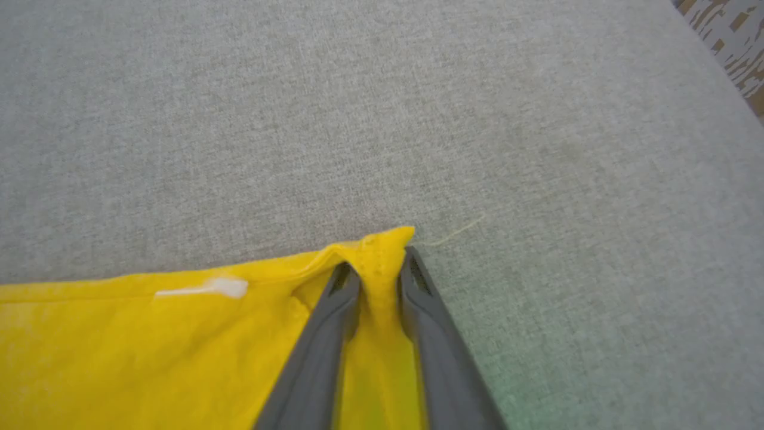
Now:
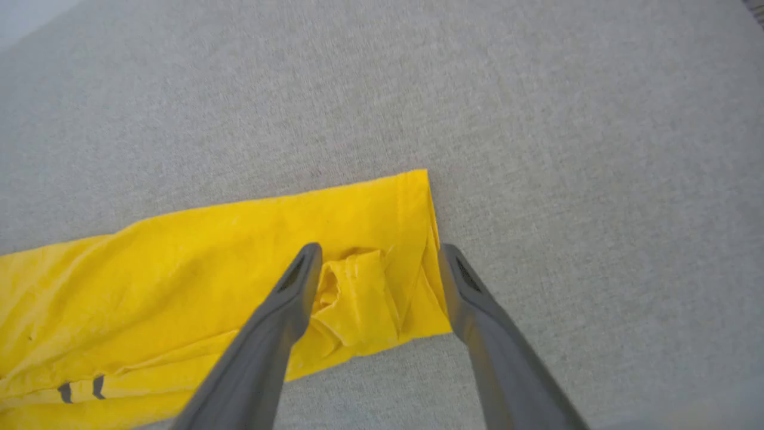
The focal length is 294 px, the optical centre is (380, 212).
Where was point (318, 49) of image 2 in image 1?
[217, 236]
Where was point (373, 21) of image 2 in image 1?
[324, 190]
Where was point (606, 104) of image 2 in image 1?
[694, 383]
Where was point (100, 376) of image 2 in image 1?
out of view
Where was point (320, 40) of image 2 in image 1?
[221, 216]
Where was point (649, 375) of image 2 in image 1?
out of view
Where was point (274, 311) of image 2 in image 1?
on the gripper
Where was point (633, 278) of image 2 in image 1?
out of view
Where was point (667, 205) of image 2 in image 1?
out of view
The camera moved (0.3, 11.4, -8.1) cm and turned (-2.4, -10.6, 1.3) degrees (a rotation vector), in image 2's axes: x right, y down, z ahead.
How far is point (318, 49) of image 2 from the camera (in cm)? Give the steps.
Same point in image 1: (217, 236)
Lens distortion: small
Without the rotation = (217, 236) rotated by (2.4, 10.6, -1.3) degrees = (283, 225)
Shift in y = 225 − 49 = 176 px
Pixels from centre = 225 − 212 = 13 px
Depth = (focal length × move down − pixels from centre × move ahead) / shift = (294 × 11.4 − 13 × (-8.1)) / 176 = (3351.6 − (-105.3)) / 176 = 3456.9 / 176 = 19.6 cm
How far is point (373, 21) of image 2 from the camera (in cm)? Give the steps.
Same point in image 1: (324, 190)
Lens distortion: small
Without the rotation = (324, 190) rotated by (2.4, 10.6, -1.3) degrees = (378, 179)
Shift in y = 179 − 21 = 158 px
Pixels from centre = 179 − 212 = -33 px
Depth = (focal length × move down − pixels from centre × move ahead) / shift = (294 × 11.4 − (-33) × (-8.1)) / 158 = (3351.6 − 267.3) / 158 = 3084.3 / 158 = 19.5 cm
